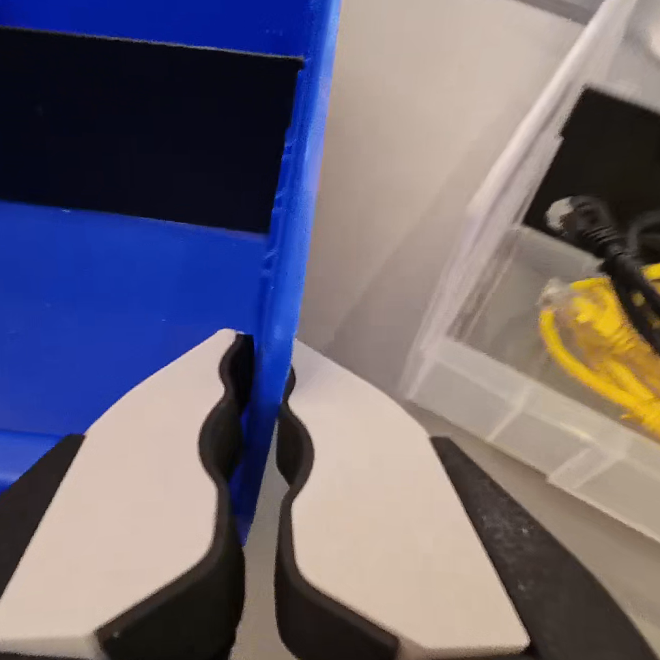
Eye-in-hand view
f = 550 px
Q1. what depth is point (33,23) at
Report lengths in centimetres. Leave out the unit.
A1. 30.9

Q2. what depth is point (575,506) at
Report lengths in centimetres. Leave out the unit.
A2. 22.6

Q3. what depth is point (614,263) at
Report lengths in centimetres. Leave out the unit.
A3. 21.4

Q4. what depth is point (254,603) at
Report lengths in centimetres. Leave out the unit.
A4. 18.1

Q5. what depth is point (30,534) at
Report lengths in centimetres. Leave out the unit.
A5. 6.8

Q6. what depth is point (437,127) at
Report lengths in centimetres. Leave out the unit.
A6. 37.0

